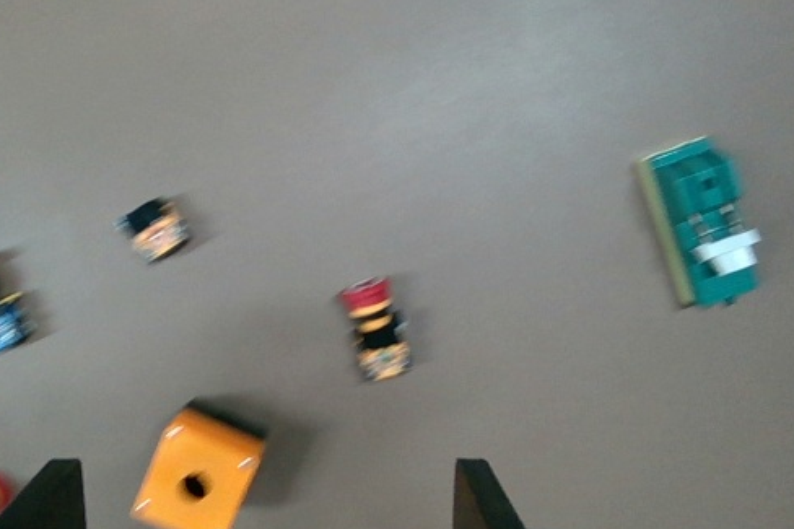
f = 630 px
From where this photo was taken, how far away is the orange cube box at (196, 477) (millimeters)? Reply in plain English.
Seen from the camera, the orange cube box at (196, 477) lies at a depth of 479 millimeters.

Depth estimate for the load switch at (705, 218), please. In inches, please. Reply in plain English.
From where the picture was taken, the load switch at (705, 218) is about 17.9 inches away.

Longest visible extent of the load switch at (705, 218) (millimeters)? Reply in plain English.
Taking its longest dimension, the load switch at (705, 218) measures about 123 millimeters.

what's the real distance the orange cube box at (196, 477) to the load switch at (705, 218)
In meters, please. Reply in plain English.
A straight line from the orange cube box at (196, 477) to the load switch at (705, 218) would be 0.423 meters long.

